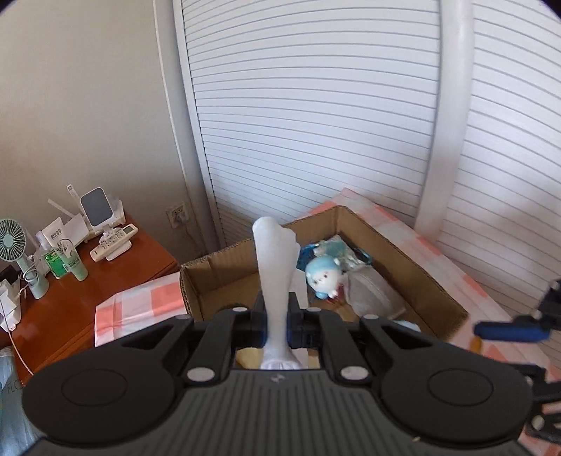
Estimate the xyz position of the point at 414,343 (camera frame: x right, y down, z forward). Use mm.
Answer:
(47, 36, 74)

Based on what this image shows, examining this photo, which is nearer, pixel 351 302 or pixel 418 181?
pixel 351 302

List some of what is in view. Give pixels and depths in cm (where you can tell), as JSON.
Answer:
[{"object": "white folded cloth", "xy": [275, 267], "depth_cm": 14.7}, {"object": "open cardboard box", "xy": [403, 253]}, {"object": "small fan", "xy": [14, 246]}, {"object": "wooden nightstand", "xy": [70, 302], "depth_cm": 42.5}]

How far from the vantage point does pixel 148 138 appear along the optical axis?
0.746 metres

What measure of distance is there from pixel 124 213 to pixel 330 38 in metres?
0.694

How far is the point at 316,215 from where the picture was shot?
0.376 metres

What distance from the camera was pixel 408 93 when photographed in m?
0.353

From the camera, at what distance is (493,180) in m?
0.296

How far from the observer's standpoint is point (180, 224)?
3.247ft

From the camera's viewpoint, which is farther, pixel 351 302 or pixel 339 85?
pixel 339 85

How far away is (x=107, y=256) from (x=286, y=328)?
0.570m

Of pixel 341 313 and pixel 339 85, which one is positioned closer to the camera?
pixel 341 313

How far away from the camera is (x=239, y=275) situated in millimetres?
365

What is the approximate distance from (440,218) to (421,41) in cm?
30.8

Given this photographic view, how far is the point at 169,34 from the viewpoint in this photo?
0.596 metres

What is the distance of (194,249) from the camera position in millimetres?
1094

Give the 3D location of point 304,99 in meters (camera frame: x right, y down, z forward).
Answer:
(0.061, -0.290, 0.501)

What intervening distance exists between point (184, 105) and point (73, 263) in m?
0.613
